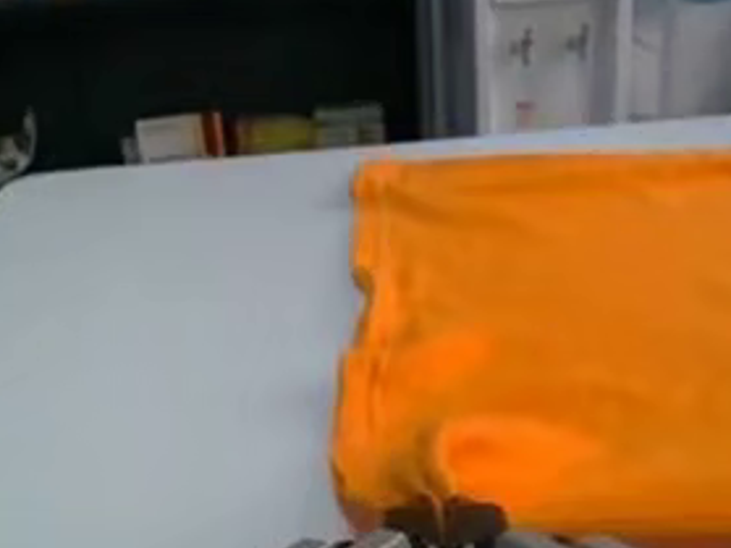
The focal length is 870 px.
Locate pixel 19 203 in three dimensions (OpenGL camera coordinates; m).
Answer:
(-0.245, 0.050, -0.623)

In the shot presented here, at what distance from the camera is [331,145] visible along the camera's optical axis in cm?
183.3

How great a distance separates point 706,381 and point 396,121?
1.63m

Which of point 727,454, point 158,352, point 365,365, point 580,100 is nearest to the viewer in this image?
point 727,454

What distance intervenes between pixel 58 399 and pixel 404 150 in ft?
1.20

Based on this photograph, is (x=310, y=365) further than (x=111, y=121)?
No

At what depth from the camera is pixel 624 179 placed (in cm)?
53.3

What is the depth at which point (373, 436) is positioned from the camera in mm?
312

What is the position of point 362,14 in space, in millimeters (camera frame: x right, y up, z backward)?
(-4, 537, -1828)

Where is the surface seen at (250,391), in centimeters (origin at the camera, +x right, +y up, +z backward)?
(-4.8, -4.9, -36.1)

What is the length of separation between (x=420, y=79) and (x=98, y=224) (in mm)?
1330

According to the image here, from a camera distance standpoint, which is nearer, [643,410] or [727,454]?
[727,454]

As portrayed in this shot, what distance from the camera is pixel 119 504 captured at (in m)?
0.30

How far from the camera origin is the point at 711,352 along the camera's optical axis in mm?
344

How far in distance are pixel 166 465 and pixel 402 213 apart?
0.815 ft

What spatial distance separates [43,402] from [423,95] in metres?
1.54

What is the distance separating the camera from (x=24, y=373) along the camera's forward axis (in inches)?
15.40

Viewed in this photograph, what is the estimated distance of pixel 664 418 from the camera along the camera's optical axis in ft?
1.00

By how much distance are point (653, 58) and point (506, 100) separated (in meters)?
0.52

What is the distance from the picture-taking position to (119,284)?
47.7 centimetres

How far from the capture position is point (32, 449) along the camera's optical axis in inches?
13.19

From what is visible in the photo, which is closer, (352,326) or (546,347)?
(546,347)

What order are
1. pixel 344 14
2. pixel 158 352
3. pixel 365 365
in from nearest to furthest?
pixel 365 365
pixel 158 352
pixel 344 14
